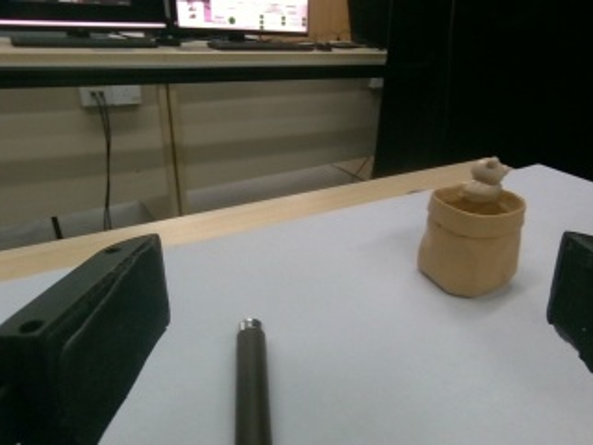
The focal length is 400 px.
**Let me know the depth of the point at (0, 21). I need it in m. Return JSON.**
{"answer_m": 1.36}

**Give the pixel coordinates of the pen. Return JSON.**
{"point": [251, 384]}

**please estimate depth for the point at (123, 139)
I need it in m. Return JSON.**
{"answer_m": 1.33}

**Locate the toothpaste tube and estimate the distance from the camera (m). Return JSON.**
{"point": null, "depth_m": null}

